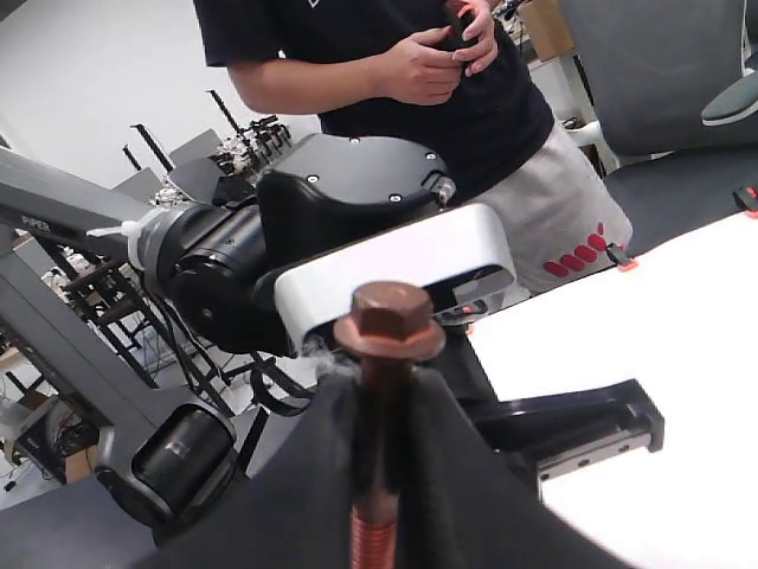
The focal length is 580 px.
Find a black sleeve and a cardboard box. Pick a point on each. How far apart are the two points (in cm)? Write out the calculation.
Black sleeve: pixel (238, 29), depth ~ 83.3 cm
Cardboard box: pixel (543, 20), depth ~ 202.5 cm
Difference in the image plane ~ 90.9 cm
Depth difference = 202.5 - 83.3 = 119.2 cm
Distance = sqrt(difference in the image plane**2 + depth difference**2) = sqrt(90.9**2 + 119.2**2) = 149.9 cm
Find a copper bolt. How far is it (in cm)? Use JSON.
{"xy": [387, 331], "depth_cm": 10.1}
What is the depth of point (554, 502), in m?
0.43
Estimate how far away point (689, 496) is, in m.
0.38
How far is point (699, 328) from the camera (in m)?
0.51
